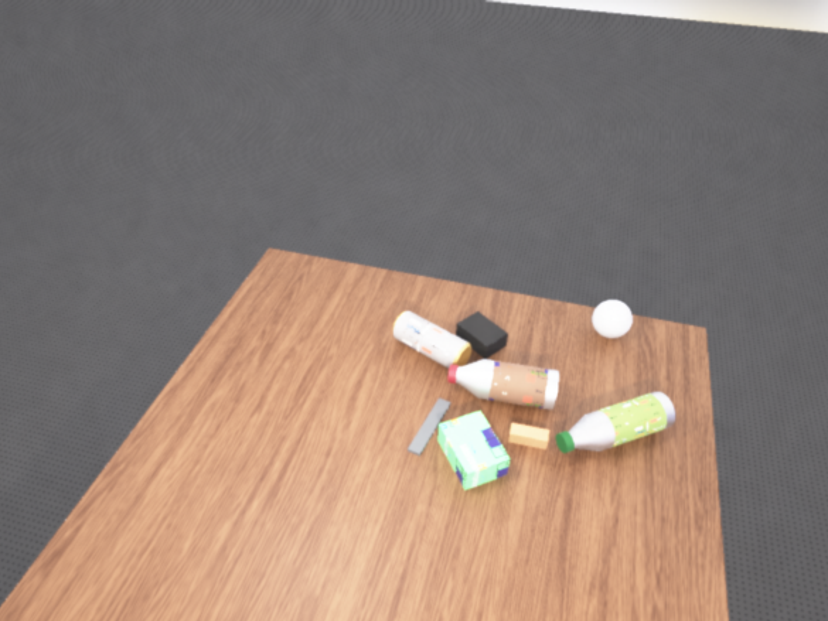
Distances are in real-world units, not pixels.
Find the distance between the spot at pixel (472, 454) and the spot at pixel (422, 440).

Approx. 9.1 centimetres.

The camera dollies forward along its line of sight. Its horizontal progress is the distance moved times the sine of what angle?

Approx. 48 deg.

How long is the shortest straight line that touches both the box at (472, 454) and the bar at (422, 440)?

Approx. 1.2 centimetres.

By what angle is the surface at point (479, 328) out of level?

Approx. 1 deg.

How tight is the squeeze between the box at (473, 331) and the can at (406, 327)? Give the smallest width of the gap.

Approx. 2.0 centimetres.

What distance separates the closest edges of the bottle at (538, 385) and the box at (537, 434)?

Approx. 4.0 centimetres.

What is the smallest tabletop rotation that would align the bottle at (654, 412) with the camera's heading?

Approx. 68 deg.

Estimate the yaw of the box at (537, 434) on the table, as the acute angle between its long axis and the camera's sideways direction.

Approx. 13 deg.

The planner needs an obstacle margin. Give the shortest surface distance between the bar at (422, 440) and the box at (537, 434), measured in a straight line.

Approx. 10.3 centimetres.

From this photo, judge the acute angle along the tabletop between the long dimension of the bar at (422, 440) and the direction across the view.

Approx. 63 deg.

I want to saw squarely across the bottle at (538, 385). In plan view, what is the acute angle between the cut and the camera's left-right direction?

Approx. 79 deg.

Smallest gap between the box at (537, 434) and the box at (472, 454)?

Approx. 3.0 centimetres.

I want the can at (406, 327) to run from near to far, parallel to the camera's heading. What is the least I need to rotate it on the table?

Approx. 53 deg.

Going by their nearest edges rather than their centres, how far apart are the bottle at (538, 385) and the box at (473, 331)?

Approx. 4.1 centimetres.

